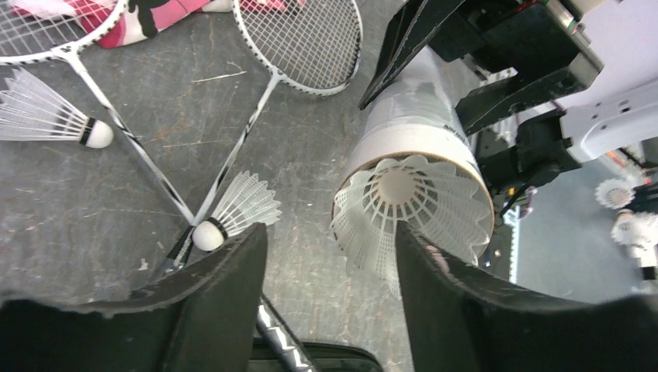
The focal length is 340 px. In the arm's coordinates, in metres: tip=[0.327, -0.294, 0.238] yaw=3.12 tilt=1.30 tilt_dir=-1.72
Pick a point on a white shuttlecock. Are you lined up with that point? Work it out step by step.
White shuttlecock: pixel (39, 116)
Spot straight below the gripper: (329, 228)
Gap right in the picture ~ -0.182 m
Gap up in the picture ~ 0.119 m
Picture right, in the arm's axes = (cos(yaw), sin(yaw)) = (cos(3.12), sin(3.12)) = (-1.000, 0.022)
Picture up, in the arm's axes = (-sin(yaw), cos(yaw)) = (-0.022, -1.000)
Move = gap right * picture right + gap up * picture up = -0.182 * (-1.000, 0.022) + 0.119 * (-0.022, -1.000) = (0.179, -0.123) m
Goal = tip + move = (0.327, -0.294) + (0.179, -0.123) = (0.506, -0.417) m
Distance to move = sqrt(0.179**2 + (-0.123)**2) = 0.217 m
Lined up (within 0.02 m)? 0.217 >= 0.02, so no
